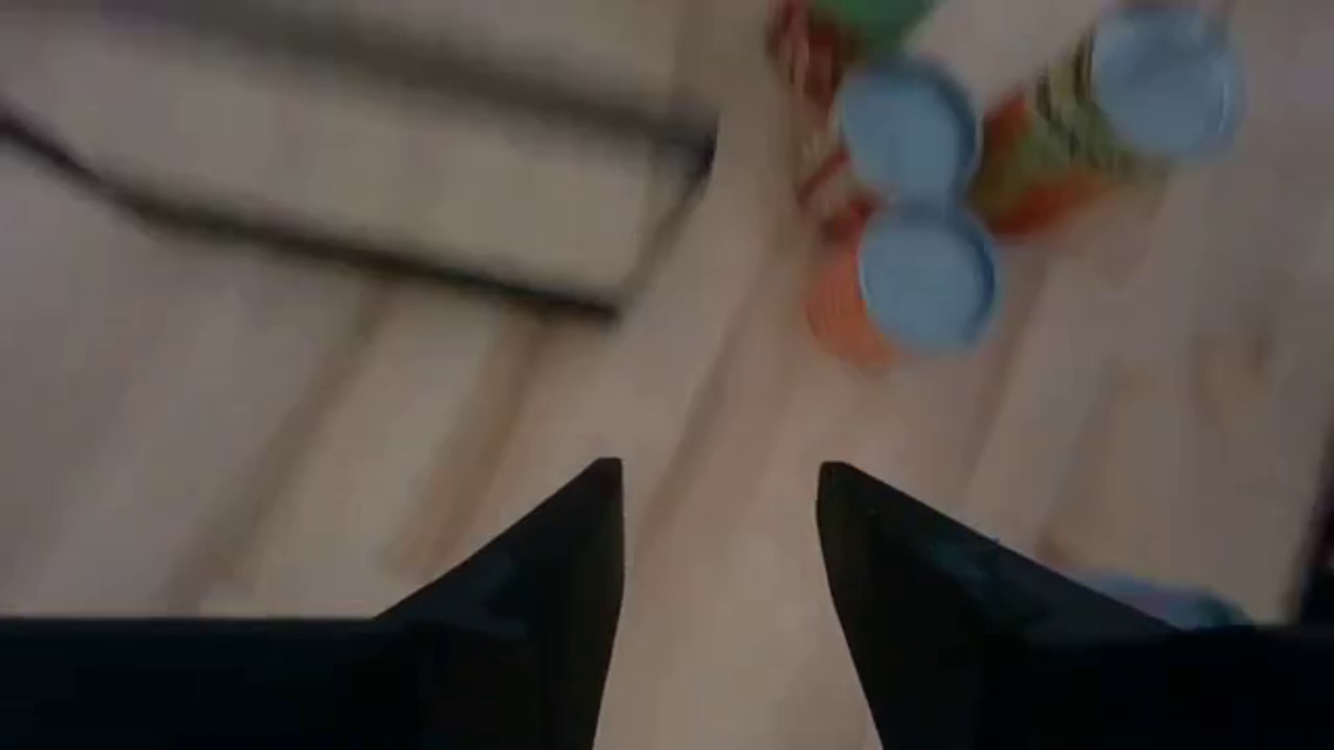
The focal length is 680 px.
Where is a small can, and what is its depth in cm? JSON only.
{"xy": [891, 153], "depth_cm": 27.9}
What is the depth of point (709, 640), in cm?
29.8
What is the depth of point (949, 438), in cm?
32.9
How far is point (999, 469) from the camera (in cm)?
33.3
